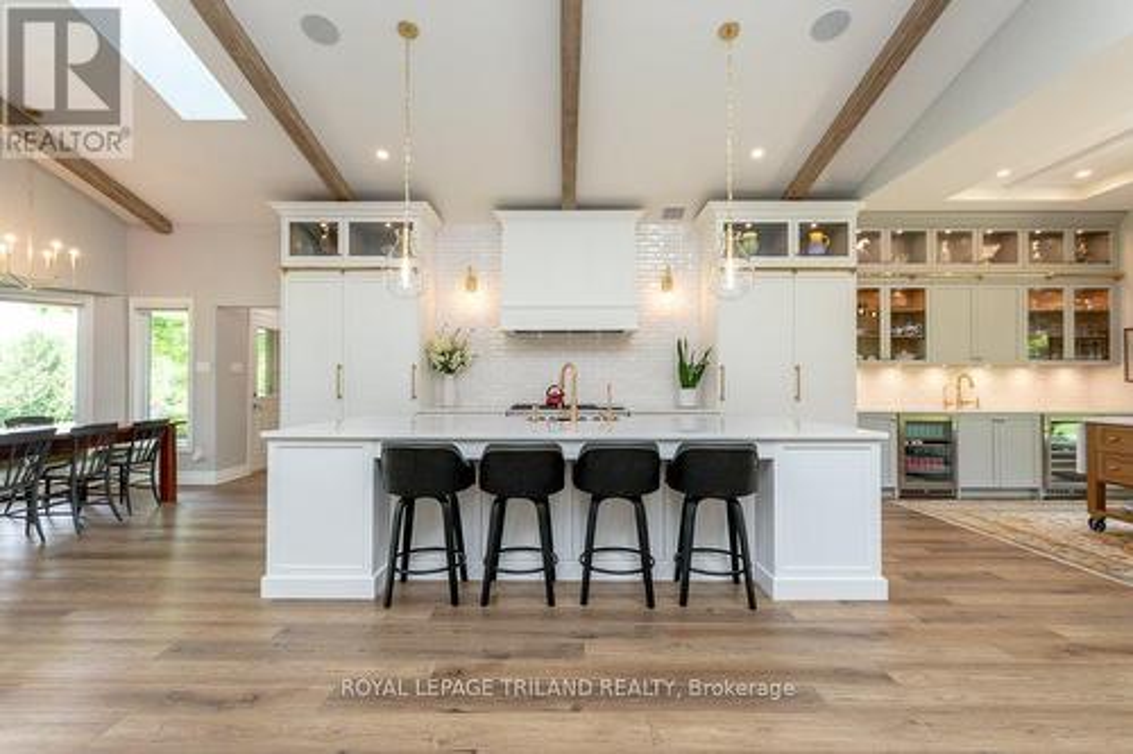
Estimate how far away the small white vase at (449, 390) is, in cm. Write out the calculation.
Endpoints: (449, 374), (448, 407)
Actual size ≈ 34.7 cm
Apparent size = √((449 − 448)² + (407 − 374)²) = 33 px
Focal length ≈ 600 px
Distance = focal length × actual size / apparent size = 600 × 34.7 / 33 = 630.9 cm
